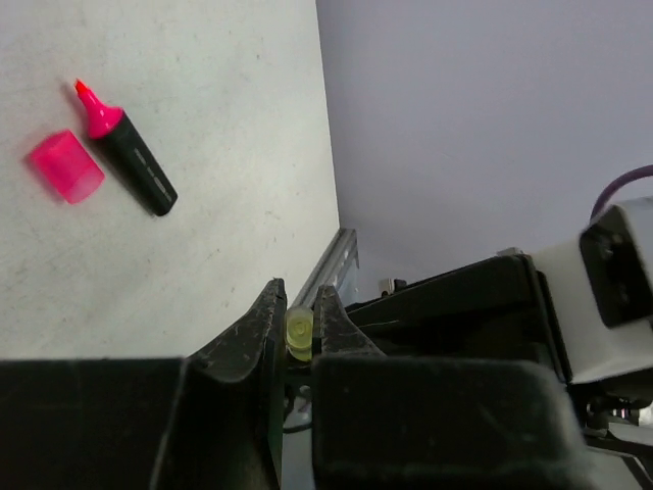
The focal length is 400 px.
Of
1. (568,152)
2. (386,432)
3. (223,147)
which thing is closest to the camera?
(386,432)

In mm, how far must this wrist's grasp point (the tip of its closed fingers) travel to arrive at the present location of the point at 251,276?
284

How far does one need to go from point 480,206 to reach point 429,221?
0.090 m

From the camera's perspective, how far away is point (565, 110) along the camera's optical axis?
563mm

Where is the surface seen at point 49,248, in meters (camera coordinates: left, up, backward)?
(0.146, 0.000, -0.215)

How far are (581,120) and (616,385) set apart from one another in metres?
0.493

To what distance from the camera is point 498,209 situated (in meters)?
0.672

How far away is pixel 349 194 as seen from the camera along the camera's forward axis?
746mm

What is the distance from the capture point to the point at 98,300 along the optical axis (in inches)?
9.71

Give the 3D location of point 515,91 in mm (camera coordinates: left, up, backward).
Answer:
(-283, 226, -570)

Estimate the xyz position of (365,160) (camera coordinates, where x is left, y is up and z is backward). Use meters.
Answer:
(-0.082, 0.153, -0.699)

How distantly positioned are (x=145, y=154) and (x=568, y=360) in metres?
0.257

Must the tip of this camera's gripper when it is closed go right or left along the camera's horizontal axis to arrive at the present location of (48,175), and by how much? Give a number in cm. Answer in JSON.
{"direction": "left", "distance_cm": 13.4}

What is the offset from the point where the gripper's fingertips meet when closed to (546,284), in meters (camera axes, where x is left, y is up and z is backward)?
(-0.106, 0.001, -0.026)

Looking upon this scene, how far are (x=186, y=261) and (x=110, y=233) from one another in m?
0.078

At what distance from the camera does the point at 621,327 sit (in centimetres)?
15.0

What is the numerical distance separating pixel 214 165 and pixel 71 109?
13.7 centimetres

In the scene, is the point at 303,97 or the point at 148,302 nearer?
the point at 148,302

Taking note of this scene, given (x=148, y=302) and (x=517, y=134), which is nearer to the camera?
(x=148, y=302)

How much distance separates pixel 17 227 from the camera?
199 mm

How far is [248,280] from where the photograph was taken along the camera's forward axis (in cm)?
41.9

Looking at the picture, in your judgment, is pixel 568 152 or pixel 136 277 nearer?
pixel 136 277

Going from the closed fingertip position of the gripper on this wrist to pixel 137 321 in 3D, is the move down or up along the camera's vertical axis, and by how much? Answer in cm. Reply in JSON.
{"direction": "down", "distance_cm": 3.4}

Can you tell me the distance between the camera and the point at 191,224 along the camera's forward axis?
1.071 feet

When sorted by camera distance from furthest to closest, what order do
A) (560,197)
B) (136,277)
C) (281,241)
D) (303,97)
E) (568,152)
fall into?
(560,197), (568,152), (303,97), (281,241), (136,277)

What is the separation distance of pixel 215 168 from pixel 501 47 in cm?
44.6

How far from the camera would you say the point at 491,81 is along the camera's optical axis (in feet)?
1.878
